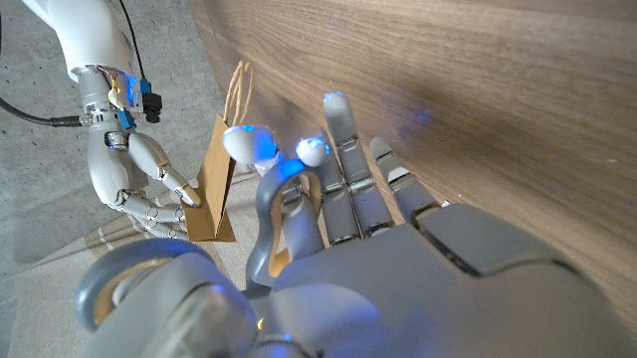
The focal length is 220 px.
Range to the bag located at x=215, y=189 (inches)? 12 inches.
What's the camera's distance to the spot at x=572, y=128 (inches)? 4 inches.
Checking: how far is the spot at x=301, y=59 from my camera right now (inches)? Its depth is about 11 inches.
Depth to the spot at x=183, y=212, please. (Unit: inches) It's roughly 12 inches from the lens.
What distance separates the spot at x=506, y=249 from the camera (inches)? About 2 inches.
How far back from the lens is the spot at x=513, y=116 (inches)? That's 5 inches.
Distance of the spot at x=431, y=190 from the lens (inches)? The spot at x=431, y=190 sits about 8 inches away.
Estimate the distance from the camera to the spot at x=446, y=160. (Unit: inches) Roughly 7 inches from the viewpoint.
